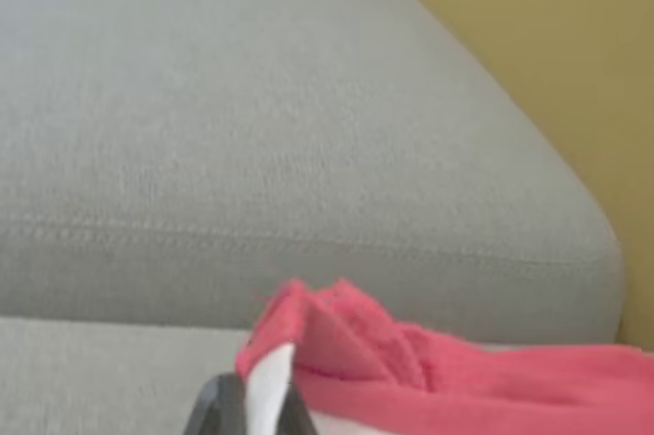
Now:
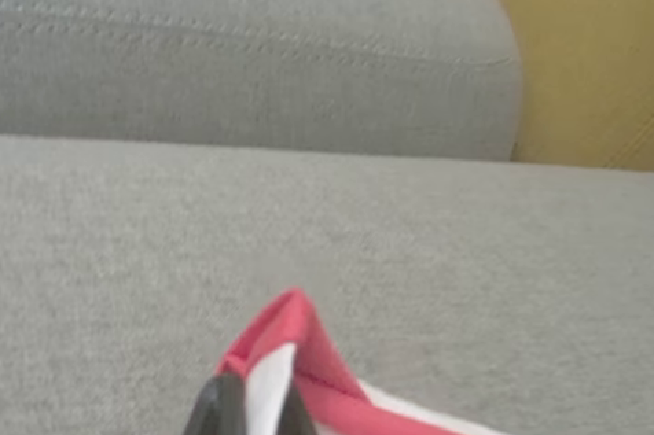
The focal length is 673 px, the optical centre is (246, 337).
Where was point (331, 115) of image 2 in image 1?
[460, 306]
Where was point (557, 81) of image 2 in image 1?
out of view
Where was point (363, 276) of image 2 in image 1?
out of view
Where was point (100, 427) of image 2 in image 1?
out of view
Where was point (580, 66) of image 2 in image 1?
out of view
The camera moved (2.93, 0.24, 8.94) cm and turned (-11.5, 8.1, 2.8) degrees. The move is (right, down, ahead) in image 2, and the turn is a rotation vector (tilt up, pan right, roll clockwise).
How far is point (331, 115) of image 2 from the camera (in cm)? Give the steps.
Same point in image 1: (460, 306)
Lens distortion: small
Without the rotation = (460, 306) rotated by (11.5, -8.1, -2.8) degrees = (359, 163)
Disparity in y = 163 - 115 = 48 px
Pixels from centre = 163 - 337 = -174 px
Depth = (focal length · move down - pixels from centre · move ahead) / disparity = (673 · 0.24 - (-174) · 8.94) / 48 = (161.52 - (-1555.56)) / 48 = 1717.08 / 48 = 35.8 cm
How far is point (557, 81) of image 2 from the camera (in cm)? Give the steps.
Same point in image 1: out of view, so can't triangulate
Depth ≈ 45.9 cm
